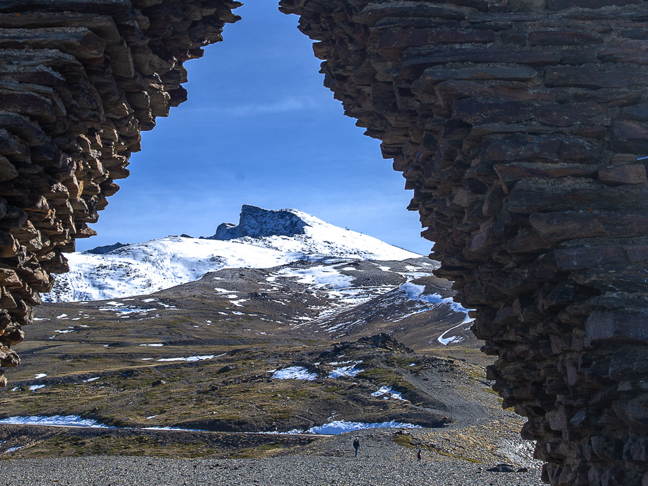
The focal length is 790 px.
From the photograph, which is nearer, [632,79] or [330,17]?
[632,79]

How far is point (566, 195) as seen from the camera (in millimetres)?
4532

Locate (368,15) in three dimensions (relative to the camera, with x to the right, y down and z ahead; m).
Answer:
(0.28, -1.46, 5.00)

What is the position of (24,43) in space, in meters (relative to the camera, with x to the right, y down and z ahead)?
(-1.80, -1.20, 4.51)

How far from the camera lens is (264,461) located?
2393 cm

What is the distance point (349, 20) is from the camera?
5.73 meters

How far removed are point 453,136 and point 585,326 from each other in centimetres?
137

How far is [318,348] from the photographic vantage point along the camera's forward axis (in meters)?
72.2

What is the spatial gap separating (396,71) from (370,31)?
0.31m

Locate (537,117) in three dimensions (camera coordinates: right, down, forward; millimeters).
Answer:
(1233, -742, 4707)

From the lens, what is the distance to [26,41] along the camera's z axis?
4.51m

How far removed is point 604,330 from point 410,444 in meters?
23.8

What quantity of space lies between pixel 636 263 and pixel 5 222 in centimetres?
368

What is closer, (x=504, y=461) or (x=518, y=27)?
(x=518, y=27)

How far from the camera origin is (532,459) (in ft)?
81.3

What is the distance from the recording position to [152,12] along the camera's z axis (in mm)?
5225

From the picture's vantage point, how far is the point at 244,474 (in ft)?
67.5

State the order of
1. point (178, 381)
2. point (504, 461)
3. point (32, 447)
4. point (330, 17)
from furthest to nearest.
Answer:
point (178, 381) > point (32, 447) > point (504, 461) > point (330, 17)

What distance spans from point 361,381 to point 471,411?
8958mm

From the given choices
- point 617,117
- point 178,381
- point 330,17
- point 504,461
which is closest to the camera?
point 617,117

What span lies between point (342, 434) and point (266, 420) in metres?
3.69

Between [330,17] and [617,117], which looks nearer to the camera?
[617,117]

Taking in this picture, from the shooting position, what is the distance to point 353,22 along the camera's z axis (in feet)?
18.6
